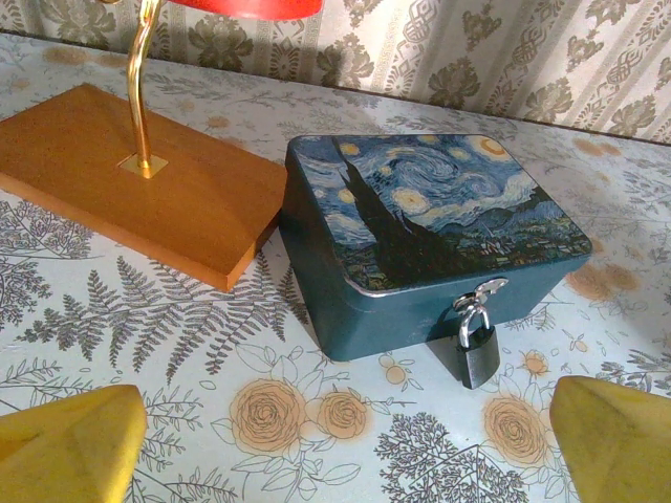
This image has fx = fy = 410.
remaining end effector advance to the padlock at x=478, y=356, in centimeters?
12.3 centimeters

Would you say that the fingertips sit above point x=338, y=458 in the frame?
yes

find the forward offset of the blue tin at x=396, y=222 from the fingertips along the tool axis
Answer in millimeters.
146 millimeters

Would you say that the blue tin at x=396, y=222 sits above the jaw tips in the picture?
yes

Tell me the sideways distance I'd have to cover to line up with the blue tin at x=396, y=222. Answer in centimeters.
right by 3.0 centimeters

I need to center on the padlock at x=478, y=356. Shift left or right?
right

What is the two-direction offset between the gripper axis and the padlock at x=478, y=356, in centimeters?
right by 8.1 centimeters / down by 9.1 centimeters

